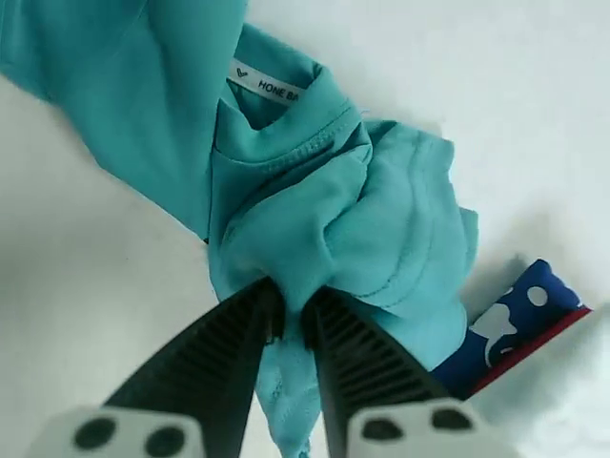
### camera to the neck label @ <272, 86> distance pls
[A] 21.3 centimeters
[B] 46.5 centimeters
[A] 21.3 centimeters

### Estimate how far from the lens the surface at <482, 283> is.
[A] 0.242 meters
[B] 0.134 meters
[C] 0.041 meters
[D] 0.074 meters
[A] 0.242 meters

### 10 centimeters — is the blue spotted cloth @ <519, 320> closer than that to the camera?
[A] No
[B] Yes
[A] No

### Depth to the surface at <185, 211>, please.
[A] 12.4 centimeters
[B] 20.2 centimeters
[B] 20.2 centimeters

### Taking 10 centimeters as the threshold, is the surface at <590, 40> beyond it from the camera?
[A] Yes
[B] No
[A] Yes

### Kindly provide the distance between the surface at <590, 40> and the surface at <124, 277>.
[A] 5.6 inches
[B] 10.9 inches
[B] 10.9 inches

